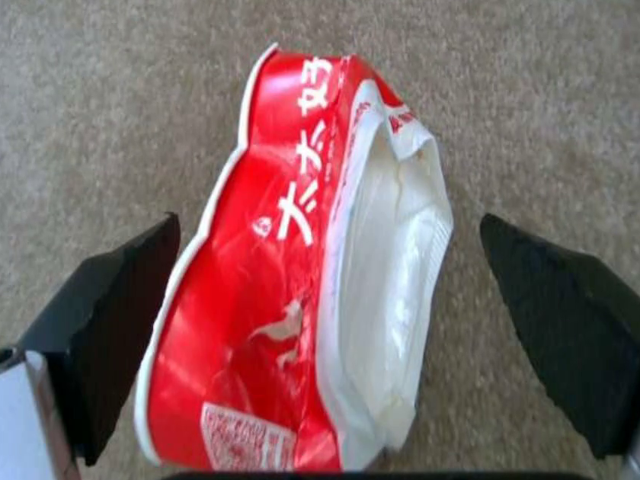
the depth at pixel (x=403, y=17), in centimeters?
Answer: around 19.8 centimeters
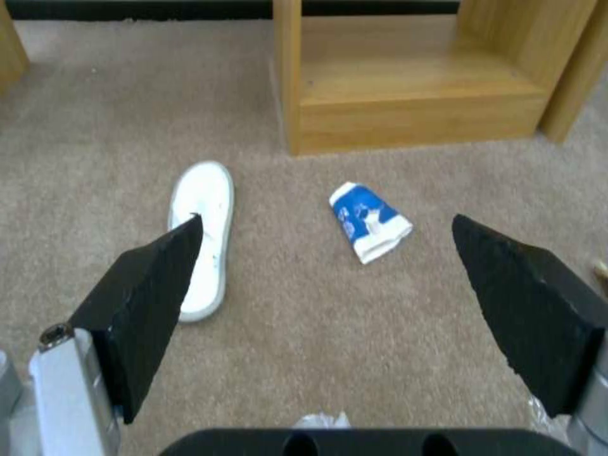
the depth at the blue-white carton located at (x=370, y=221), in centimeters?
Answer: around 49.7 centimeters
